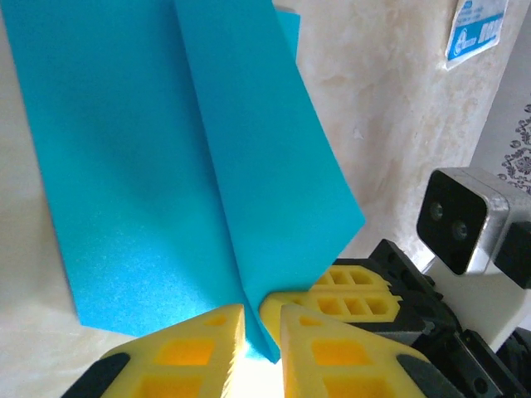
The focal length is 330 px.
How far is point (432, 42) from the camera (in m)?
0.244
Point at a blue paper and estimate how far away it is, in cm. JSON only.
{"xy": [138, 215], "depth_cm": 10.6}
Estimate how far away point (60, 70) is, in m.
0.078
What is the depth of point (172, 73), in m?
0.098
